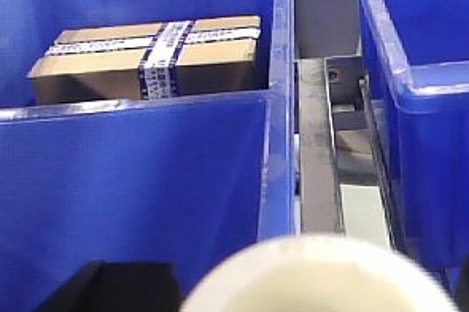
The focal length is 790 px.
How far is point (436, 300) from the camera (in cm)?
9.7
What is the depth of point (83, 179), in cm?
56.9
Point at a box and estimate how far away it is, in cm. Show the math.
Location: (164, 59)
Endpoints: (30, 71), (255, 52)
Size in pixels = sqrt((255 - 30)**2 + (71 - 52)**2) = 226 px
Actual size ~ 23.4 cm
Distance = focal length * actual size / size in pixels = 790 * 23.4 / 226 = 81.8 cm
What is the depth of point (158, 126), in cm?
55.8
